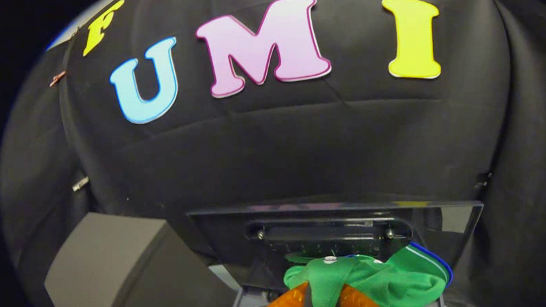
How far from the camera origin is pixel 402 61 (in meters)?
0.53

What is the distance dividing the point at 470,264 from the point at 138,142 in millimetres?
1644

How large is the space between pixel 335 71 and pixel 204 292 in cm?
69.5

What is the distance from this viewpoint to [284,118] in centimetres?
70.8

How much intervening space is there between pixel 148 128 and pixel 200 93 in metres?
0.31

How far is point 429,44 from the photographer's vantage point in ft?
1.57

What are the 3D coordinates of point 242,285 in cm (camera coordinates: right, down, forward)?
(-7.3, 27.1, 34.4)

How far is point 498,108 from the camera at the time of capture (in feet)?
1.56

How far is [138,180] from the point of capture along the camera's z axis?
100.4cm

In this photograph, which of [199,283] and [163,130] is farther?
[163,130]

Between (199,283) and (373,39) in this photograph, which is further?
(373,39)

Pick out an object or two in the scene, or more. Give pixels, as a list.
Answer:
- green garment [387,280]
- grey box-like block [121,280]

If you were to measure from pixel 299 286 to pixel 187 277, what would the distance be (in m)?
0.27

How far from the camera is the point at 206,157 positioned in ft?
2.76

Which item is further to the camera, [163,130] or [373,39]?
[163,130]

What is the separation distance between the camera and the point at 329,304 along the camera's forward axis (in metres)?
0.10

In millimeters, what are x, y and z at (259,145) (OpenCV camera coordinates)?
(-49, -33, 770)

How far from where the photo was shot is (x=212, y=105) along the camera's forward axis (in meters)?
0.74
